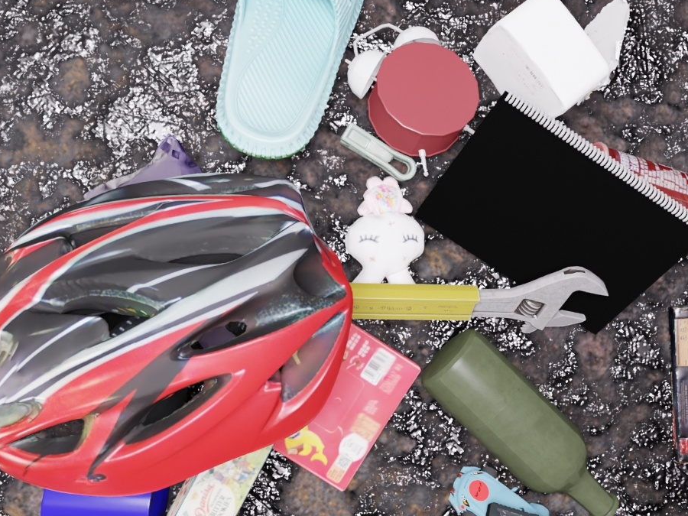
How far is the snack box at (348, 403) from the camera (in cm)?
64.2
